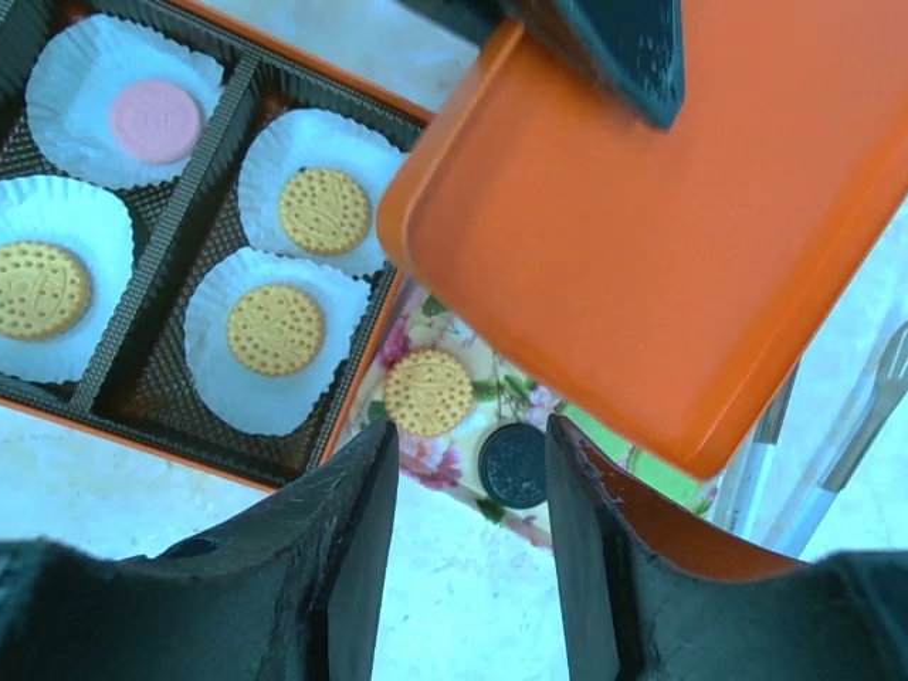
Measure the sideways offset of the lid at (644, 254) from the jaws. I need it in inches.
Roughly 2.1 inches right for the lid at (644, 254).
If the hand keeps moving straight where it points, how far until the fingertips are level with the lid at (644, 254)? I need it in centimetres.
Looks like 6.4 centimetres.
